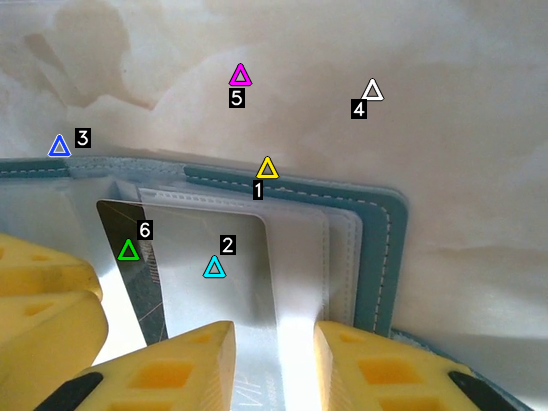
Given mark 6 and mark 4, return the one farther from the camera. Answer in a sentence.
Mark 6 lies farther out.
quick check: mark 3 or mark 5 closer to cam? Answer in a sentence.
Mark 5 is the nearer one.
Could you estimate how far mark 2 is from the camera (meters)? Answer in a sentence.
It's 0.097 metres away.
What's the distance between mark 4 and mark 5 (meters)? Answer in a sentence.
They're about 0.029 metres apart.
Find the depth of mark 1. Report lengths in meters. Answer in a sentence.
That's 0.084 metres.
